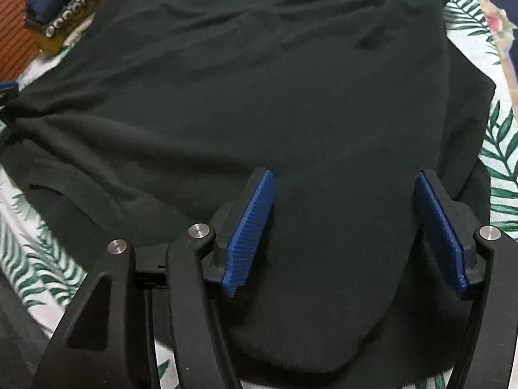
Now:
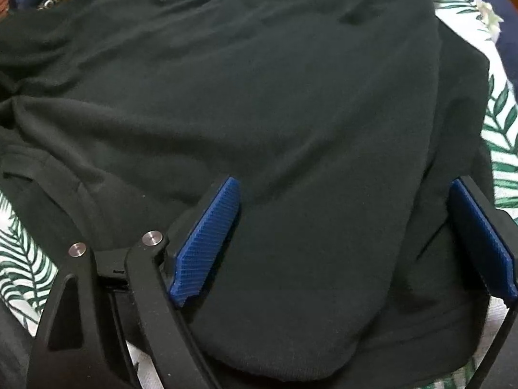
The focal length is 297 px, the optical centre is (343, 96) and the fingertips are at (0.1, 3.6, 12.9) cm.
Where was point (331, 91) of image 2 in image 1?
[346, 120]
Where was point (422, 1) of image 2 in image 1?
[434, 27]
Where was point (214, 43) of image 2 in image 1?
[236, 66]
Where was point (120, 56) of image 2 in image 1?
[144, 75]
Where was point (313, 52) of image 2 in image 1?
[330, 80]
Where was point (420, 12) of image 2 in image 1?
[431, 39]
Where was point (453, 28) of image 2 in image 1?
[464, 51]
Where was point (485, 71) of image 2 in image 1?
[490, 97]
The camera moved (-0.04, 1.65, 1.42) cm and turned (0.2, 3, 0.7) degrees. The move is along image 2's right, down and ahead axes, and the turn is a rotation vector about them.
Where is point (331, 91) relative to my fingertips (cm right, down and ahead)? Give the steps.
In image 1: (346, 120)
Lens distortion: small
Corrected for the turn = (346, 120) rotated by (-0.2, -3, -0.7) degrees = (331, 121)
Parallax in y = 121 − 91 = 30 px
Pixels from centre = 121 − 96 = 25 px
Depth = (focal length × move down − pixels from centre × move ahead) ÷ parallax = (297 × 1.65 − 25 × 1.42) ÷ 30 = (490.05 − 35.5) ÷ 30 = 454.55 ÷ 30 = 15.2 cm
Right of the camera = (x − centre x) × depth ÷ focal length = (331 − 343) × 15.2 ÷ 297 = -0.6 cm
Down from the camera = (y − centre y) × depth ÷ focal length = (91 − 96) × 15.2 ÷ 297 = -0.3 cm
Offset = (right, down, depth) − fingertips = (-0.6, -0.3, 15.2) − (0.1, 3.6, 12.9) = (-0.7, -3.9, 2.3) cm
Would the fingertips close on that exact spot? no
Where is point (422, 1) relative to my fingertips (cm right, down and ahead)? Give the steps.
In image 1: (434, 27)
Lens distortion: too large to triangulate
Depth ≈ 19.3 cm
Right of the camera ≈ 5.5 cm
Down from the camera ≈ -6.6 cm
Offset = (right, down, depth) − fingertips = (5.5, -6.6, 19.3) − (0.1, 3.6, 12.9) = (5.4, -10.2, 6.4) cm
Would the fingertips close on that exact spot? no
